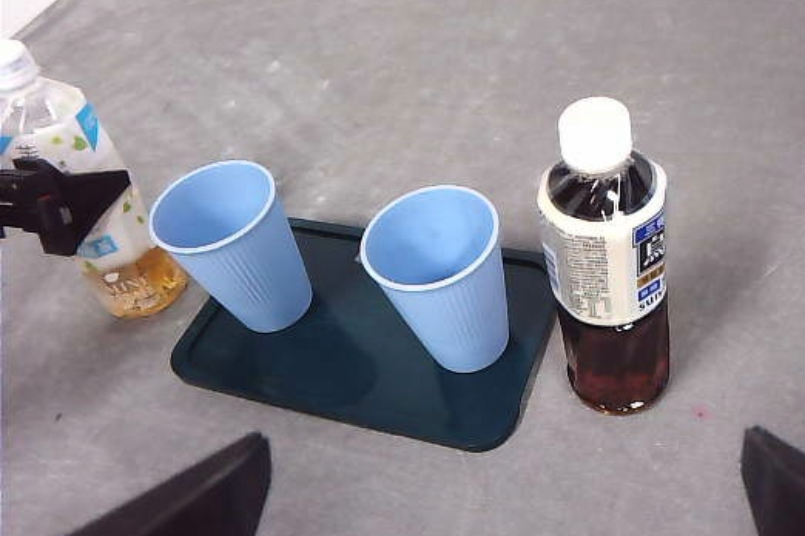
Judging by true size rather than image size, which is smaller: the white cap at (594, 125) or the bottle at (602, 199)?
the white cap

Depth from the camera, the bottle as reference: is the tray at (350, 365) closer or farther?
farther

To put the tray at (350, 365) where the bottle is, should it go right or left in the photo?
right

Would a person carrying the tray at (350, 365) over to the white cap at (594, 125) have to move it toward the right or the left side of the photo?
right

